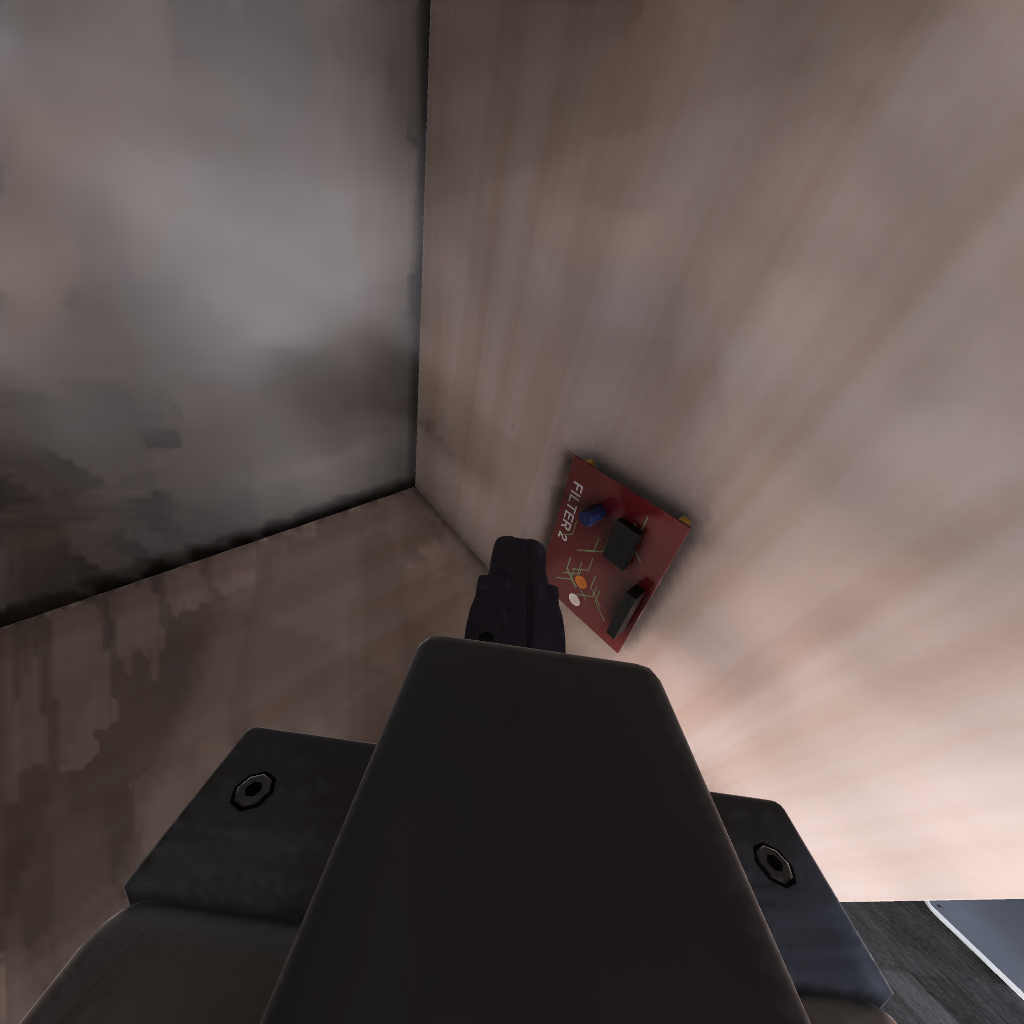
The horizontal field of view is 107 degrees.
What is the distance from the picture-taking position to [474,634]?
0.099 meters

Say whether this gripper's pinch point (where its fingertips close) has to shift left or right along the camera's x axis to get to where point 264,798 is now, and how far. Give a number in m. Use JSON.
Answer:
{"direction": "left", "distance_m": 0.034}

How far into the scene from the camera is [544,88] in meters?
0.138

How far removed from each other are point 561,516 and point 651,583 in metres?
0.055

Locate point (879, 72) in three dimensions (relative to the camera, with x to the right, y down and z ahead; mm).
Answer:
(81, -97, 83)

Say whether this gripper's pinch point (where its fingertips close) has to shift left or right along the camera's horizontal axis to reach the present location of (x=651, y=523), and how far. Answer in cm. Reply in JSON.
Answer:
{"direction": "right", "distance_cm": 5.5}

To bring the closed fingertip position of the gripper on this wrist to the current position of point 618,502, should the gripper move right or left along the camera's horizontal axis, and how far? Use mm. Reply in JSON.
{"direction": "right", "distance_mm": 44}

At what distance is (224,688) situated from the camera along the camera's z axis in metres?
0.203

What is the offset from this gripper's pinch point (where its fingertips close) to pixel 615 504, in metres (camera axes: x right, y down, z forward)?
(0.043, -0.022, 0.000)

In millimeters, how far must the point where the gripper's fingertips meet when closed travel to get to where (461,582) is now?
126

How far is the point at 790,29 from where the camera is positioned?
0.091 meters

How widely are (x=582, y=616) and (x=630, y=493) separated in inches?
3.37

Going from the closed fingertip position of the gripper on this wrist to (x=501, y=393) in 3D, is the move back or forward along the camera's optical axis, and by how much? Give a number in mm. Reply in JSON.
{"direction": "forward", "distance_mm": 46}

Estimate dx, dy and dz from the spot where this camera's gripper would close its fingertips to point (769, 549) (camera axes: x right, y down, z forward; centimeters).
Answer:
(8.9, -0.6, -3.3)

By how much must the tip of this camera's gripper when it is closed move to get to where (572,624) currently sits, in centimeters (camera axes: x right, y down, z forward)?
(3.5, 5.2, 7.1)

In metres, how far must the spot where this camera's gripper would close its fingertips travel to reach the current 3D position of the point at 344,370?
0.187

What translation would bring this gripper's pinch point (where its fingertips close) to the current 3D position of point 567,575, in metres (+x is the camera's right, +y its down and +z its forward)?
(0.028, 0.016, 0.042)

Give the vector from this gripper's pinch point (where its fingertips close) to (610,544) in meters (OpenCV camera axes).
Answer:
(0.042, -0.004, 0.005)

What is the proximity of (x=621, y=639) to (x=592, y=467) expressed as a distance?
91 millimetres

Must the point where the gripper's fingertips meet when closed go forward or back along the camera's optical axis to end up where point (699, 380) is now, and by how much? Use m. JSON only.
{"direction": "back", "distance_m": 0.035}
